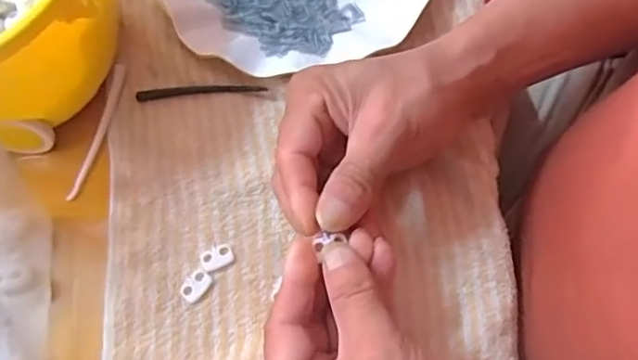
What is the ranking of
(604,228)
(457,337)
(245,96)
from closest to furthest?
(604,228), (457,337), (245,96)

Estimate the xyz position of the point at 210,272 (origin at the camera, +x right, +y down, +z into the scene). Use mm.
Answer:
(-63, 53, 340)

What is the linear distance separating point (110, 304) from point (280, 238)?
0.10m

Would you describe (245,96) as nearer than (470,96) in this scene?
No

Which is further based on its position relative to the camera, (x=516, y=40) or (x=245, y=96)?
(x=245, y=96)

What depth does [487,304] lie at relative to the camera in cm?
32.6

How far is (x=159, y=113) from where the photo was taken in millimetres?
384

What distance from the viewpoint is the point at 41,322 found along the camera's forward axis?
32.5 centimetres

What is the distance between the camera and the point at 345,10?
1.335ft

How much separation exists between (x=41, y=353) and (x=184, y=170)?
128mm

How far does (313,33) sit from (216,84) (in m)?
0.07

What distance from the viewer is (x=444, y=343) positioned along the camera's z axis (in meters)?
0.32

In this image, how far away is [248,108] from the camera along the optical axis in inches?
14.89

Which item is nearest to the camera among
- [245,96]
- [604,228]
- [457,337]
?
[604,228]

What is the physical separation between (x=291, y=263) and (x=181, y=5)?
0.21 meters

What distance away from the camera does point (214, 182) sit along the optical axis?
0.36 meters

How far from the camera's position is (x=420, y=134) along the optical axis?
310 mm

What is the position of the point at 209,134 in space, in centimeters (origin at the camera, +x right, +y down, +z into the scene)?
(-7.0, -2.9, 37.8)

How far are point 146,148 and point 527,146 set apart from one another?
0.918 ft

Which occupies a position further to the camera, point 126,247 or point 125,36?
point 125,36

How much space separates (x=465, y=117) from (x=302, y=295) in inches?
5.34

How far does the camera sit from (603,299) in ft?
0.90

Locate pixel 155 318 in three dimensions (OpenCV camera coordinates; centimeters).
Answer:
(-9.2, 7.8, 33.2)
